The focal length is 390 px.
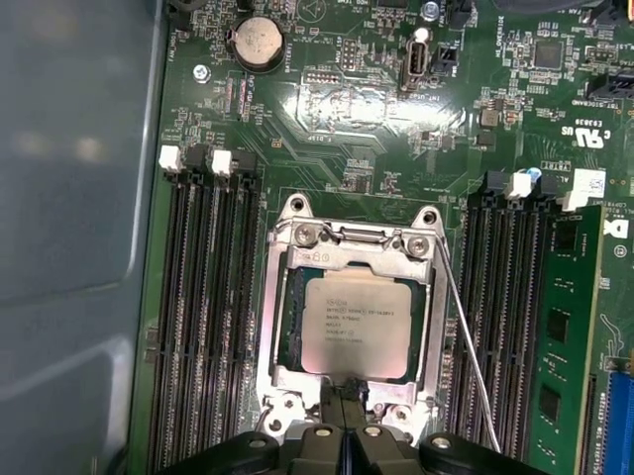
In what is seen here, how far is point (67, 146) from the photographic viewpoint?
117 mm

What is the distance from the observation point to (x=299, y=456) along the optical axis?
9.0 centimetres

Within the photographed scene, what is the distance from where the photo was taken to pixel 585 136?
0.167 meters

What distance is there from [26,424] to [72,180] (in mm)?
74

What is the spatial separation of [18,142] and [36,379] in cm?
6.8

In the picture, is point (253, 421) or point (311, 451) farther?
point (253, 421)

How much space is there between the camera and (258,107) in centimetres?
17.0

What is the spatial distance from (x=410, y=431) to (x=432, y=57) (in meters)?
0.159

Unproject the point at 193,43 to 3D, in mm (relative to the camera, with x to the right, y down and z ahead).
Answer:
(-53, -87, 170)

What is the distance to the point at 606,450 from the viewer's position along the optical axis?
0.166m

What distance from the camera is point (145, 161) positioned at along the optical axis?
164 mm

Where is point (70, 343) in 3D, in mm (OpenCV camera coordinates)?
(-81, 33, 128)

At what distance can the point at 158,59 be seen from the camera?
0.548ft

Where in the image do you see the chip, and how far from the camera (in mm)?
(356, 322), 160 mm

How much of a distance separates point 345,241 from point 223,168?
0.057m

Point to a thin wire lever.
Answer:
(472,347)

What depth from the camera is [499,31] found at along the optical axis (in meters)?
0.168

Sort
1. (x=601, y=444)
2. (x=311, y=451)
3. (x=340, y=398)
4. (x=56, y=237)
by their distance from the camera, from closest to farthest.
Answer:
(x=311, y=451), (x=56, y=237), (x=340, y=398), (x=601, y=444)

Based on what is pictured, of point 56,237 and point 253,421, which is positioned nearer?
point 56,237
